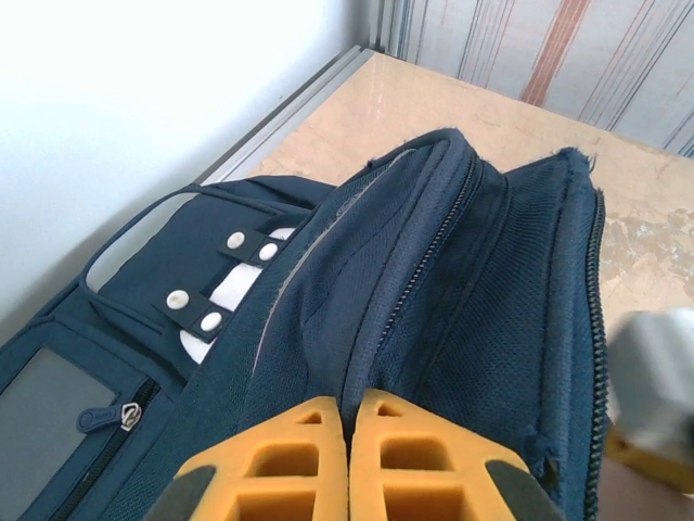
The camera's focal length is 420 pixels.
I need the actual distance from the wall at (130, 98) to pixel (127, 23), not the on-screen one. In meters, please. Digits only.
0.062
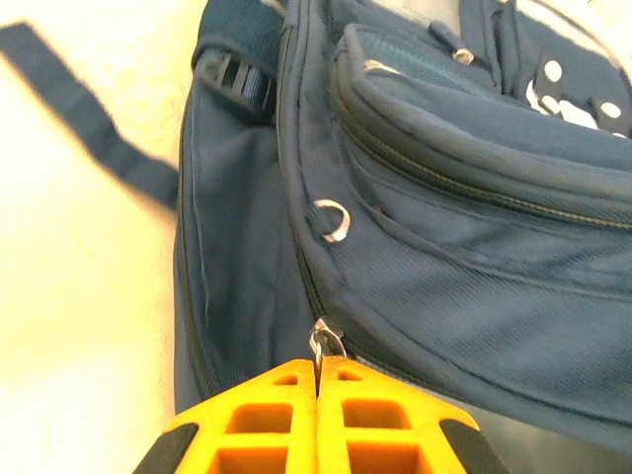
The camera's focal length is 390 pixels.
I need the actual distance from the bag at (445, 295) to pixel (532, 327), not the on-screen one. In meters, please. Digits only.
0.022
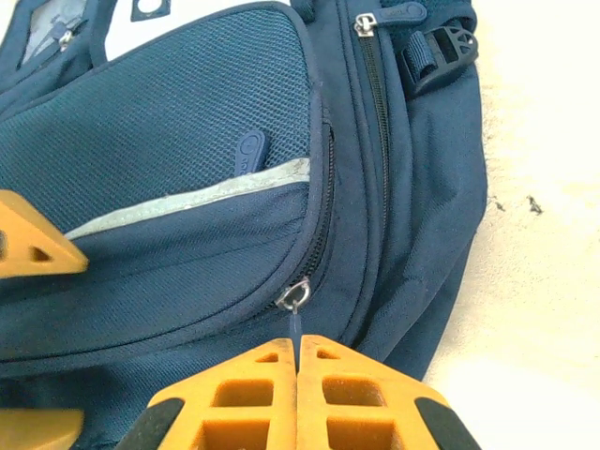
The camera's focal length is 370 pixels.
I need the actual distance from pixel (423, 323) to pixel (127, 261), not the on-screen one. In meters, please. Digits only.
0.126
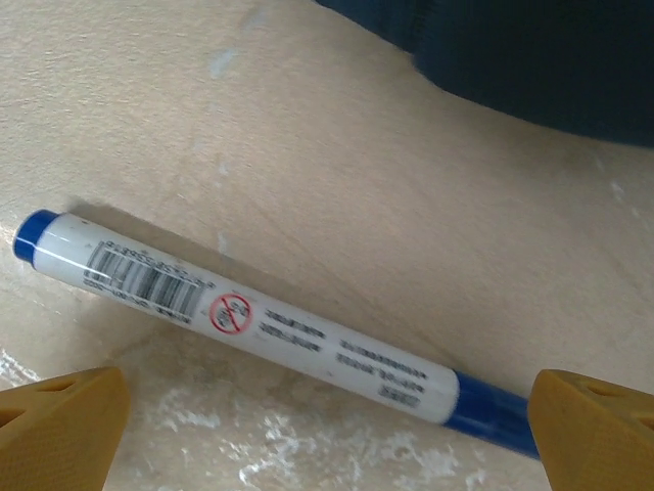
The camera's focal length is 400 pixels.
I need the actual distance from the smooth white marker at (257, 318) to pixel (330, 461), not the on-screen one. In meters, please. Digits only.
0.048
